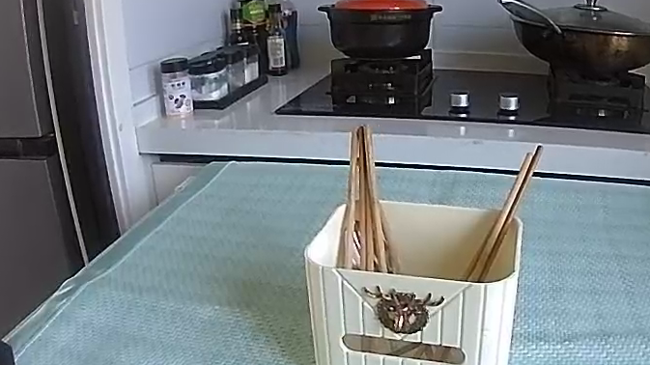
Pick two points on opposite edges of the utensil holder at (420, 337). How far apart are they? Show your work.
Physical size ≈ 15.6 cm
Edges: (309, 295), (514, 313)
Size in pixels = √((514 - 309)² + (313 - 295)²) = 206 px
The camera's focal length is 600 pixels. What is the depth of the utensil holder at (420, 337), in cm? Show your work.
Depth = focal length · physical size / size in pixels = 600 · 15.6 / 206 = 45.4 cm
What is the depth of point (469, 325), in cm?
42.9
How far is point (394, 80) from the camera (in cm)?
116.2
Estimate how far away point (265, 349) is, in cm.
54.9
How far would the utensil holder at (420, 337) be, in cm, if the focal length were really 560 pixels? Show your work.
Depth = focal length · physical size / size in pixels = 560 · 15.6 / 206 = 42.4 cm
